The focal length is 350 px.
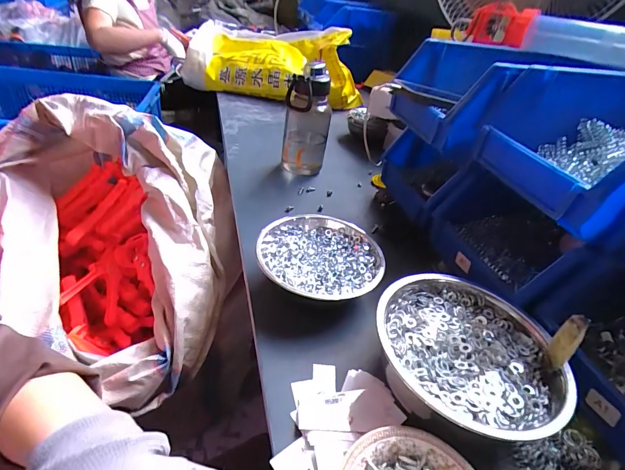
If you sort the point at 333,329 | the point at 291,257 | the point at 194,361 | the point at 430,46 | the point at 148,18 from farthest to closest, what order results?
the point at 148,18, the point at 430,46, the point at 194,361, the point at 291,257, the point at 333,329

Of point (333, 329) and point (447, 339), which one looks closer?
point (447, 339)

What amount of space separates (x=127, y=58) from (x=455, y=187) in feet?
4.864

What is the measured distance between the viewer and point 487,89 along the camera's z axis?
465 mm

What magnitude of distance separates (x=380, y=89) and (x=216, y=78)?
0.567m

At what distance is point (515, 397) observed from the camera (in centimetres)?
30.8

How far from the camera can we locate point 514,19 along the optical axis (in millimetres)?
665

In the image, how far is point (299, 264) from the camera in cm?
45.2

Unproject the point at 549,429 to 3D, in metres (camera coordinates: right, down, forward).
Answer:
(0.193, 0.158, 0.281)

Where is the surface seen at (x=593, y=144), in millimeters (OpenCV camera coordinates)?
(402, -130, 494)

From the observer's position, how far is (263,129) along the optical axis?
35.94 inches

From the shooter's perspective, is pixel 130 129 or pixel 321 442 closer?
pixel 321 442

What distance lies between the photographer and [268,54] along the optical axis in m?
1.152

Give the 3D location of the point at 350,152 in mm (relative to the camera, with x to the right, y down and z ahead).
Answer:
(102, -222, 928)

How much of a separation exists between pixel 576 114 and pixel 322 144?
0.431 meters

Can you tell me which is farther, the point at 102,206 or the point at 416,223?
the point at 102,206

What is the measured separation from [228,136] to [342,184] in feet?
1.084

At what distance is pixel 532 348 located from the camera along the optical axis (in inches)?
14.44

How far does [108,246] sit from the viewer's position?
2.397 ft

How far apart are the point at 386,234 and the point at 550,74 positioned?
31.9 cm

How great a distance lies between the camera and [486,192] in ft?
1.674

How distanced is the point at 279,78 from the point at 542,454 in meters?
1.098

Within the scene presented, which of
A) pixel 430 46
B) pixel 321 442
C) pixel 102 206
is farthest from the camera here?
pixel 102 206
